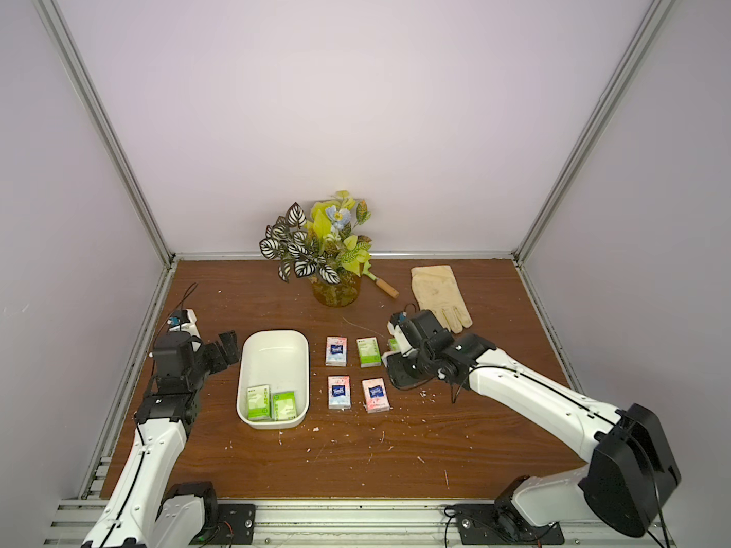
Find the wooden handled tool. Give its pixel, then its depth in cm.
(387, 289), 112.8 cm
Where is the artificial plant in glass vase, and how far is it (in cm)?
(324, 245), 94.5 cm
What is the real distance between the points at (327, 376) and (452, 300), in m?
0.452
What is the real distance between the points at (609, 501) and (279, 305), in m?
0.838
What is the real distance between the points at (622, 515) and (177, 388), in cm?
62.6
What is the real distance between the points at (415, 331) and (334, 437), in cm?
36.0
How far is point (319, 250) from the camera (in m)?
0.942
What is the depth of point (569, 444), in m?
0.469
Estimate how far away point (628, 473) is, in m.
0.410
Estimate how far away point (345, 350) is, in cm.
98.5
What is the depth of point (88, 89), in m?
0.841
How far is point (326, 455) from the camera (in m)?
0.837
